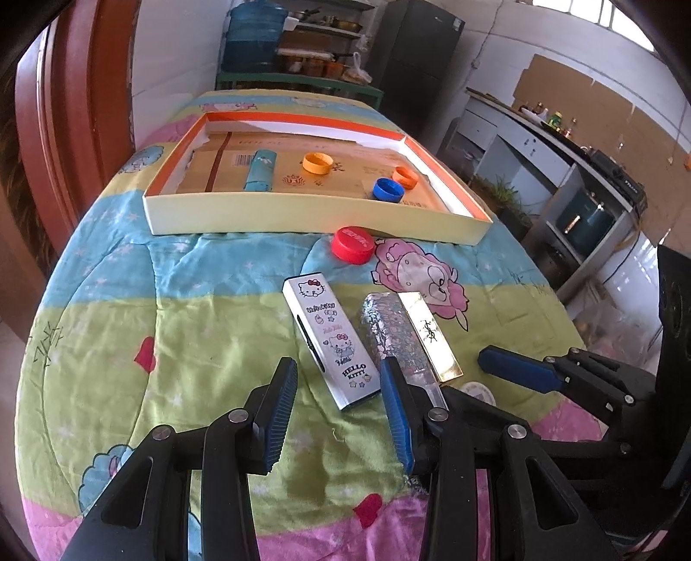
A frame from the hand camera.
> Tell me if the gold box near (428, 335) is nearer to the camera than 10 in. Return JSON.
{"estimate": true}
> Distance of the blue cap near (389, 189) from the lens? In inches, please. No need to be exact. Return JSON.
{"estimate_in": 10}
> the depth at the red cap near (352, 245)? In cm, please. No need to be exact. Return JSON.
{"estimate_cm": 18}
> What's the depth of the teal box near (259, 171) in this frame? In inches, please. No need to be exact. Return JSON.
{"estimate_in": 8}
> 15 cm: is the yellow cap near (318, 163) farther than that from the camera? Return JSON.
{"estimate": true}
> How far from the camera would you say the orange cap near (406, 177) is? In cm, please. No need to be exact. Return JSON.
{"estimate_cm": 29}
